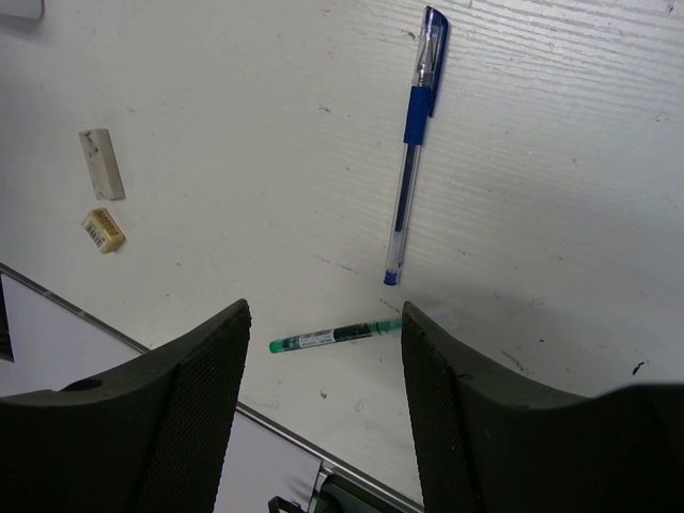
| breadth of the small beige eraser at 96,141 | 2 centimetres |
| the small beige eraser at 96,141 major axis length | 5 centimetres |
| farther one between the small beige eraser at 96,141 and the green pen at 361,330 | The small beige eraser |
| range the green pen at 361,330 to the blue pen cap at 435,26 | 18 centimetres |
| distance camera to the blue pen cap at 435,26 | 20 centimetres |
